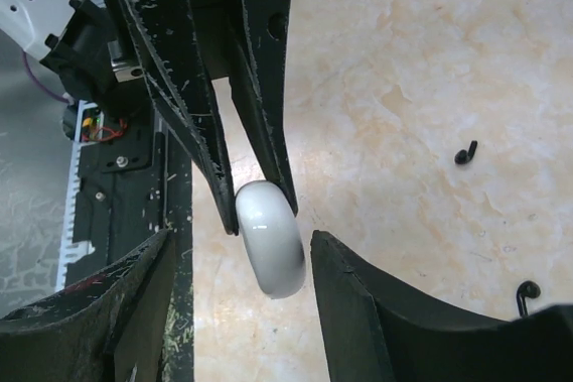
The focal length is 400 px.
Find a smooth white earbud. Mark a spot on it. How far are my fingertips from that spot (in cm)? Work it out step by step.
Where the fingertips would meet: at (245, 238), depth: about 14.9 cm
Smooth white earbud: at (268, 224), depth: about 14.7 cm
Ahead = object depth - fingertip depth = 14.7 - 14.9 = -0.2 cm
Right of the fingertips: about 0.8 cm
Down from the fingertips: about -0.5 cm
Straight-line distance = sqrt(ahead^2 + right^2 + down^2) = sqrt((-0.2)^2 + 0.8^2 + (-0.5)^2) = 1.0 cm
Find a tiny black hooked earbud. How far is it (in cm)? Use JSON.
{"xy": [462, 156], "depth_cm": 39.3}
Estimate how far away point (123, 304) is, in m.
0.086
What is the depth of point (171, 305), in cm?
42.6
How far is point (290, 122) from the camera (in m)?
0.464
